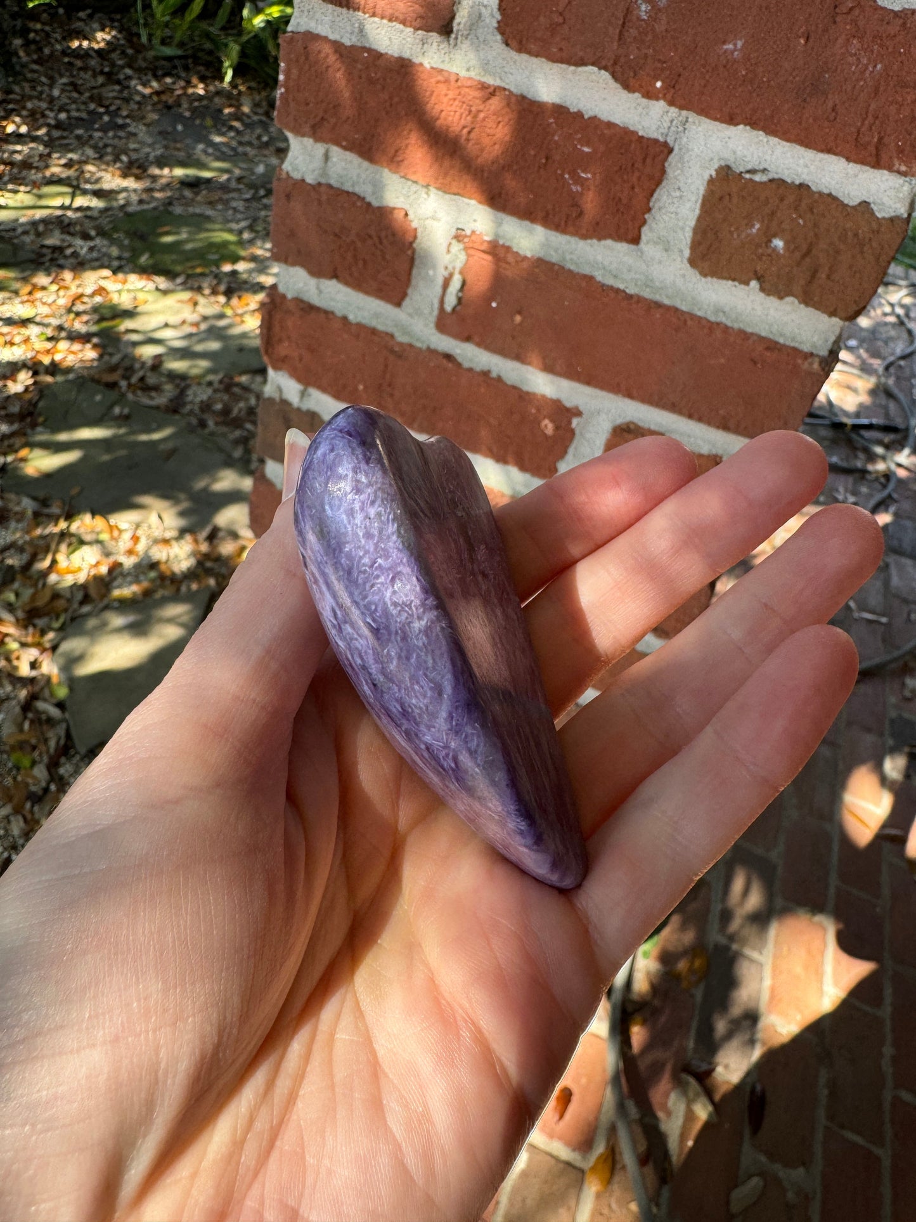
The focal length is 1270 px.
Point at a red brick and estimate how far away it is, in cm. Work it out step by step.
Pixel: (627, 344)
Endpoints: (466, 288), (810, 402)
Size in the image = sqrt((810 - 466)**2 + (402 - 288)**2) = 362 px
Actual size ~ 18.5 cm
Depth = focal length * actual size / size in the image = 1270 * 18.5 / 362 = 64.9 cm
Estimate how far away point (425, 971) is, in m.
0.531
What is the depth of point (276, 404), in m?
0.771
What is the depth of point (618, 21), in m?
0.571
